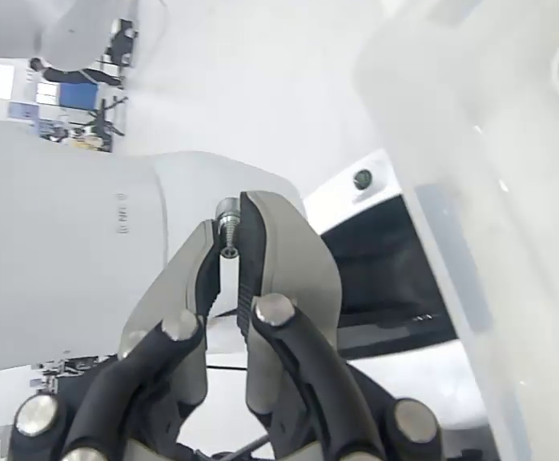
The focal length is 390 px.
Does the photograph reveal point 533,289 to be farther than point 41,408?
Yes

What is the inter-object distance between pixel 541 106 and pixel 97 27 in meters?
0.489

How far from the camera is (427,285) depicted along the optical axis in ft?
2.750

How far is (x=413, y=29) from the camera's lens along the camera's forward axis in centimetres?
28.1

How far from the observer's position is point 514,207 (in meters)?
0.302

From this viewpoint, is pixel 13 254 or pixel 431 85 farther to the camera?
pixel 431 85

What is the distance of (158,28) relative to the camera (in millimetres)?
2891

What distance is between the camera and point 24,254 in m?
0.273

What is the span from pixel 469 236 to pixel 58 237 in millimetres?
329

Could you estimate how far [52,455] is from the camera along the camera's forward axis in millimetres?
63

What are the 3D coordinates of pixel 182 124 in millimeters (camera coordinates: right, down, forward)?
(-610, -729, 2519)

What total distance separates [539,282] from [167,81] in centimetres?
288.7

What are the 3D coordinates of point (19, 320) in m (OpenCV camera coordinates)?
(-0.199, 0.071, 0.273)

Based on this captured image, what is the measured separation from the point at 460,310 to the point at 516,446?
0.230 ft

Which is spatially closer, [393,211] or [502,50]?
[502,50]

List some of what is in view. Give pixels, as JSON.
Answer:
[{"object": "clear bin", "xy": [533, 230]}, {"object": "bolt", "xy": [229, 213]}]

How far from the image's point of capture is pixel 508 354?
0.300m

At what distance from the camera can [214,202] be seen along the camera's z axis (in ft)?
1.250
